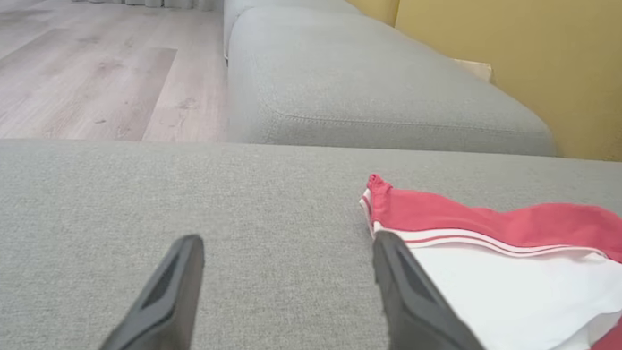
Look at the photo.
<question>If I'm looking through this camera, how far away is the point at (484, 42)? Roughly is fine. Don't use digits.</question>
<answer>one hundred thirteen centimetres</answer>
<question>depth check: the point at (225, 65) vs the point at (154, 4), which is farther</question>
<answer>the point at (154, 4)</answer>
<question>Could you figure out which of the point at (53, 266) and the point at (453, 76) is farther away?</question>
<answer>the point at (453, 76)</answer>
<question>quick q: the point at (283, 315) under 30 centimetres from the cam?</question>
<answer>yes</answer>
